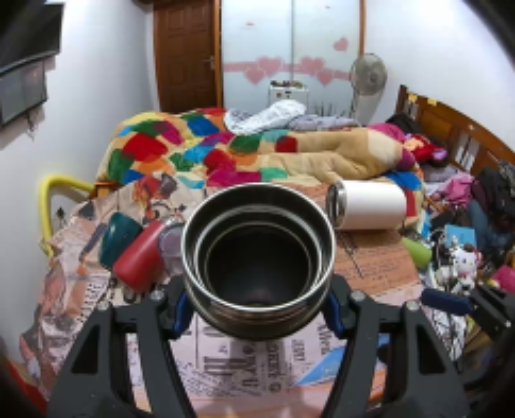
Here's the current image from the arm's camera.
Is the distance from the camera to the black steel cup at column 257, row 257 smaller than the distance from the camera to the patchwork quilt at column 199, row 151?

yes

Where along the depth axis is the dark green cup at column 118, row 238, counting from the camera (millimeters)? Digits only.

244

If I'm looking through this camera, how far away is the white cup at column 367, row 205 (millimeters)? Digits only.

274

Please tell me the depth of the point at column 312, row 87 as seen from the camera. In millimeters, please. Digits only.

1792

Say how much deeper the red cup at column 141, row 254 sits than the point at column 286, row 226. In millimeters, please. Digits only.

130

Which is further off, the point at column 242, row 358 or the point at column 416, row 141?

point at column 416, row 141

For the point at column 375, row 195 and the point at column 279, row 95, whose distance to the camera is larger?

point at column 279, row 95

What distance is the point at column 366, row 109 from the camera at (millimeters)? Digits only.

1746

